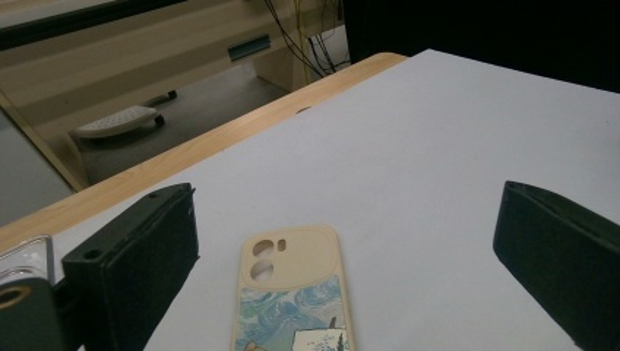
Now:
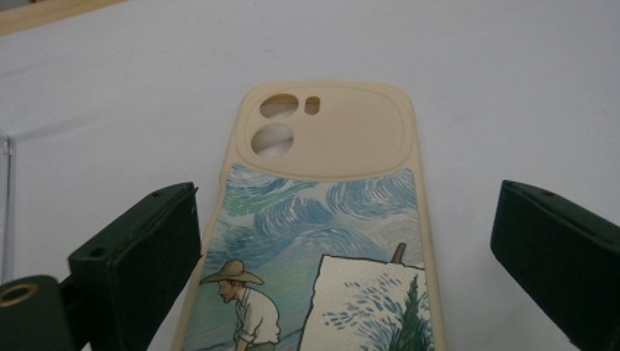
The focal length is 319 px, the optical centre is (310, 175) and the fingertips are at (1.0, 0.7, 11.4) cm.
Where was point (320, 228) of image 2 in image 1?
[292, 316]
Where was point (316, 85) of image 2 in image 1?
[282, 231]
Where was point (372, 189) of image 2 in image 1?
[317, 290]
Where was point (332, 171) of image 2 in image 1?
[296, 283]
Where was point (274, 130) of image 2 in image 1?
[262, 264]
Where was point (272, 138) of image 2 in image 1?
[261, 269]
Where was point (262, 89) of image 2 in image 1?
[252, 238]
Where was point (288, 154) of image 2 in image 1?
[271, 277]
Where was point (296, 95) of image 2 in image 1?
[272, 240]
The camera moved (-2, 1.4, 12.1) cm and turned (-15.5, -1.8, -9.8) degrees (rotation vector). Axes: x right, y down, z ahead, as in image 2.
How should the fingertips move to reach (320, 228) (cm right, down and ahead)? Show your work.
In image 1: (292, 316)
Lens distortion: small
Without the rotation = (292, 316) rotated by (15.5, 1.8, 9.8) degrees = (288, 218)
Disparity in x = 288 - 320 = -32 px
Pixels from centre = 288 - 310 = -22 px
Depth = (focal length * move right - pixels from centre * move ahead) / disparity = (319 * (-2) - (-22) * 12.1) / (-32) = (-638 - (-266.2)) / (-32) = -371.8 / (-32) = 11.6 cm
Right of the camera = (x - centre x) * depth / focal length = (320 - 310) * 11.6 / 319 = 0.4 cm
Down from the camera = (y - centre y) * depth / focal length = (228 - 175) * 11.6 / 319 = 1.9 cm
Offset = (right, down, depth) - fingertips = (0.4, 1.9, 11.6) - (1.0, 0.7, 11.4) = (-0.6, 1.2, 0.2) cm
Is that point where the fingertips would close? maybe
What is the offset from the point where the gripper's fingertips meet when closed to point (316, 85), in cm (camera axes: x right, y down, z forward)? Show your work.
In image 1: (282, 231)
Lens distortion: small
Without the rotation = (282, 231) rotated by (15.5, 1.8, 9.8) degrees = (291, 140)
Disparity in y = 140 - 85 = 55 px
Pixels from centre = 140 - 175 = -35 px
Depth = (focal length * move down - pixels from centre * move ahead) / disparity = (319 * 1.4 - (-35) * 12.1) / 55 = (446.6 - (-423.5)) / 55 = 870.1 / 55 = 15.8 cm
Right of the camera = (x - centre x) * depth / focal length = (316 - 310) * 15.8 / 319 = 0.3 cm
Down from the camera = (y - centre y) * depth / focal length = (85 - 175) * 15.8 / 319 = -4.5 cm
Offset = (right, down, depth) - fingertips = (0.3, -4.5, 15.8) - (1.0, 0.7, 11.4) = (-0.7, -5.2, 4.4) cm
Is that point where the fingertips would close? no
